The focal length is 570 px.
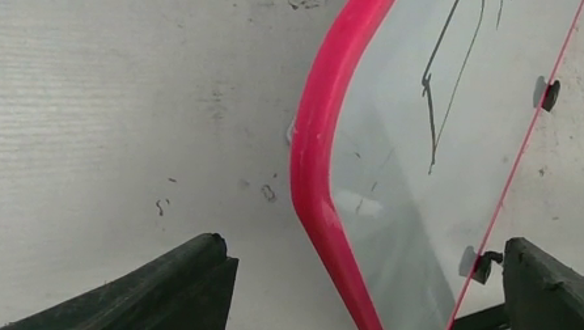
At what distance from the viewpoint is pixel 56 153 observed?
0.980ft

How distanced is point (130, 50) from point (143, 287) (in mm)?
232

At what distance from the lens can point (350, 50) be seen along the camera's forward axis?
95 millimetres

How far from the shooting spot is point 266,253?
1.115 ft

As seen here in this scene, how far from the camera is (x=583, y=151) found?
1.548 feet

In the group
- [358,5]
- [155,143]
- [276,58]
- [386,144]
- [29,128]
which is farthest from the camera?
[276,58]

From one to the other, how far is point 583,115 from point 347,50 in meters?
0.456

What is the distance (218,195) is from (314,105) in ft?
0.790

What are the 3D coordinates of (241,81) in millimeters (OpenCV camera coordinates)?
(-28, -48, 341)

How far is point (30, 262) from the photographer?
0.952 ft

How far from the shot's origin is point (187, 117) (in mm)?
327

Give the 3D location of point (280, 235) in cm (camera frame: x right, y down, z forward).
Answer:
(-0.5, 4.2, 34.5)

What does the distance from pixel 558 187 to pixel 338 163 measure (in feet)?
1.359

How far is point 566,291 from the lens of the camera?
0.094 meters

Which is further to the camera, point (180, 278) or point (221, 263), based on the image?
point (221, 263)

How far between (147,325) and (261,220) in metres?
0.239

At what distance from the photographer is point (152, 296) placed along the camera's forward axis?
0.341 feet

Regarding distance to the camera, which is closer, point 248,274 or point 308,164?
point 308,164

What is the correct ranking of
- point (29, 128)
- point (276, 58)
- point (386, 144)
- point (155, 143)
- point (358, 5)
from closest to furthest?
1. point (358, 5)
2. point (386, 144)
3. point (29, 128)
4. point (155, 143)
5. point (276, 58)

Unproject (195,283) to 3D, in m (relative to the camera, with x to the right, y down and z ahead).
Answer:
(-0.020, 0.025, 0.124)

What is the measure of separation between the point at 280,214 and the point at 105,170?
0.099m

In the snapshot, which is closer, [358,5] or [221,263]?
[358,5]

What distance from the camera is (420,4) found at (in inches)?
4.43
